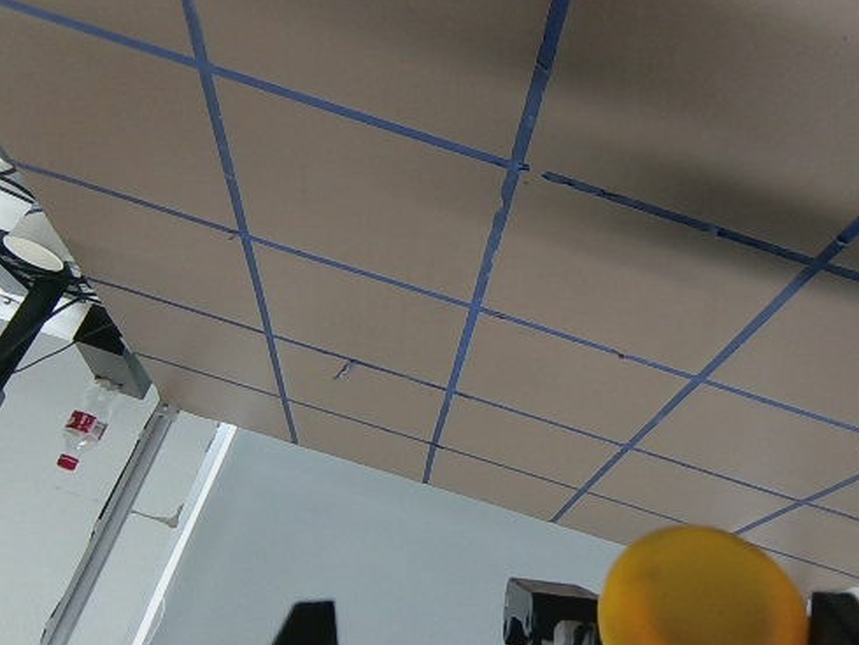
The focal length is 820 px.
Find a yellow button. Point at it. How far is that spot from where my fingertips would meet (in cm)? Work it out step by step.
Where the fingertips would meet: at (568, 619), depth ~ 16.0 cm
Yellow button: at (702, 616), depth ~ 14.1 cm
Ahead = object depth - fingertip depth = 14.1 - 16.0 = -1.9 cm
Right of the fingertips ~ 2.2 cm
Down from the fingertips ~ -0.8 cm
Distance = sqrt(ahead**2 + right**2 + down**2) = sqrt((-1.9)**2 + 2.2**2 + (-0.8)**2) = 3.0 cm
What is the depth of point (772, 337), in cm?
72.3
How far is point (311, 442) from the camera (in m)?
1.407
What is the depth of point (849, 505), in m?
1.023
